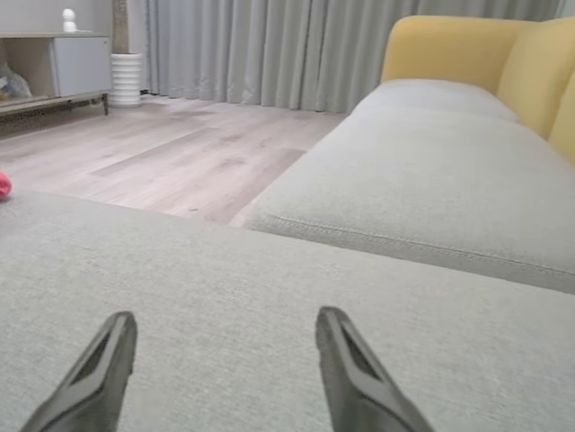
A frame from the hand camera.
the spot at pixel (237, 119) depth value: 326 cm.
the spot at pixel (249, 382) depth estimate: 24 cm.
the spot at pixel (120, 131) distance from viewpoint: 262 cm.
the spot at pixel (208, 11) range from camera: 380 cm.
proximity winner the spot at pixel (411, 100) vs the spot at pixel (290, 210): The spot at pixel (290, 210).
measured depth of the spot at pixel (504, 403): 25 cm.
